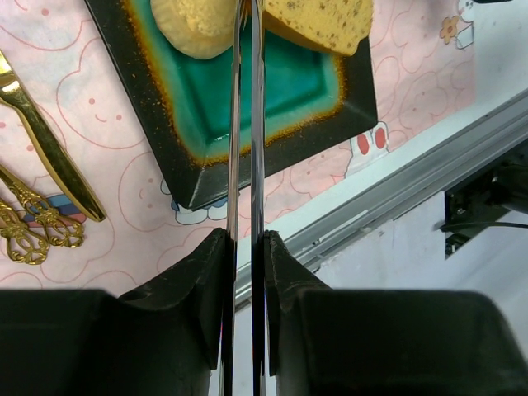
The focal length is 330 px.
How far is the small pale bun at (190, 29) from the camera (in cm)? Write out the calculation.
Actual span ≈ 4.6 cm
Endpoints: (160, 29), (233, 29)
Apparent span = 233 - 160 = 73 px
Distance = focal length × actual span / apparent span = 330 × 4.6 / 73 = 20.8 cm
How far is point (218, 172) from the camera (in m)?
0.27
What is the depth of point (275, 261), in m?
0.10
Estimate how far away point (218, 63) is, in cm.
24.7
